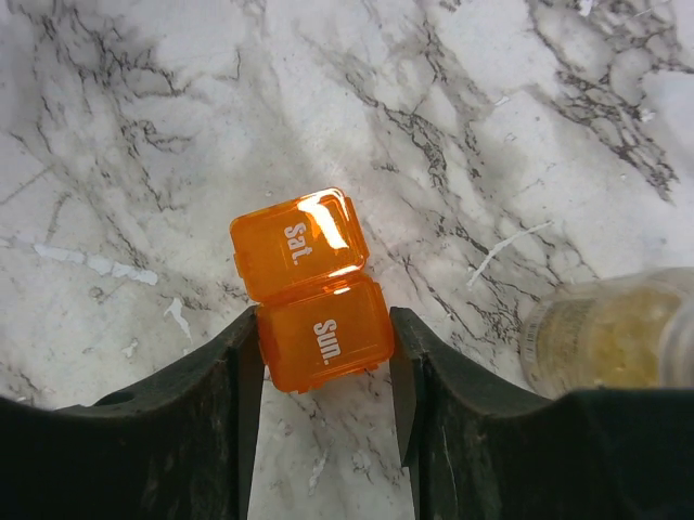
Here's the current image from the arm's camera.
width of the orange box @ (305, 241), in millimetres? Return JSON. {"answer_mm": 27}
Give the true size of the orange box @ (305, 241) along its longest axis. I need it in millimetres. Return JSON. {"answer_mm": 39}
